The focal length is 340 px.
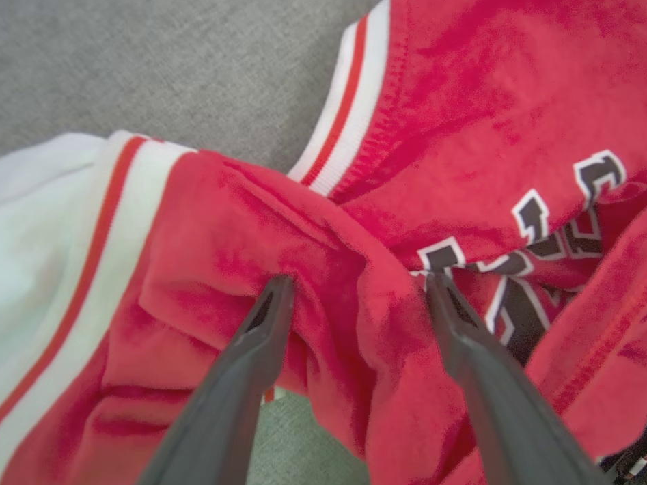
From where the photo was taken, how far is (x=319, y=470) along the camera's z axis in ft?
0.43

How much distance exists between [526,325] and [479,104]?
0.07 metres

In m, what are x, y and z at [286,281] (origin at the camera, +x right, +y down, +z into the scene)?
(-0.010, 0.011, 0.092)

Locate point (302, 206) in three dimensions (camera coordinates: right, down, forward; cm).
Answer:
(-0.6, -1.0, 9.3)

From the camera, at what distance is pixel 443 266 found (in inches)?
3.88

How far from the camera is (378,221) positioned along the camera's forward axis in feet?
0.31

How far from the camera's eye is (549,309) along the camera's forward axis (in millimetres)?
106

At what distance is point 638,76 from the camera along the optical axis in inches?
4.03

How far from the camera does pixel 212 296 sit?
0.10m

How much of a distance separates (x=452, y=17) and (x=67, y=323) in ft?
0.48

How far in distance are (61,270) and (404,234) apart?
0.10 meters

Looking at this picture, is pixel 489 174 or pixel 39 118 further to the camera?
pixel 39 118

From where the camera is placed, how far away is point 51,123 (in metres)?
0.12

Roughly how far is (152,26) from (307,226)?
8.9 centimetres

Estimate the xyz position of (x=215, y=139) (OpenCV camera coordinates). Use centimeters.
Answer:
(-3.6, -3.5, 11.7)

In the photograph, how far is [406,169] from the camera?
9.4 cm

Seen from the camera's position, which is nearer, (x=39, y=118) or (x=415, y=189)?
(x=415, y=189)

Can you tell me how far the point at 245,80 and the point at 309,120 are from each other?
2.5cm

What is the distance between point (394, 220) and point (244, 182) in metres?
0.04

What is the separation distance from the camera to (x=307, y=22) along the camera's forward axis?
0.12 m

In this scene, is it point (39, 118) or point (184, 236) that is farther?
point (39, 118)
